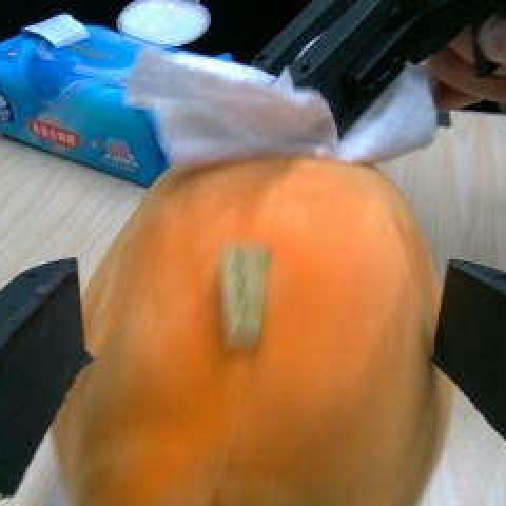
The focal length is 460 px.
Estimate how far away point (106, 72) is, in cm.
32.0
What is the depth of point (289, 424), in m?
0.093
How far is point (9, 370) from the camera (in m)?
0.066
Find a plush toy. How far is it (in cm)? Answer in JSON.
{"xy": [260, 393], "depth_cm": 9.4}
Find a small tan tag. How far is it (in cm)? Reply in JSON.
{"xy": [245, 258], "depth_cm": 9.9}
